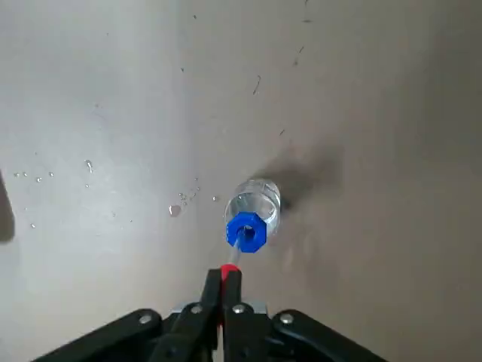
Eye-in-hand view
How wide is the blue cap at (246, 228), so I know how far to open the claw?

3.4 cm

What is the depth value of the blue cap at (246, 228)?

25.4 cm

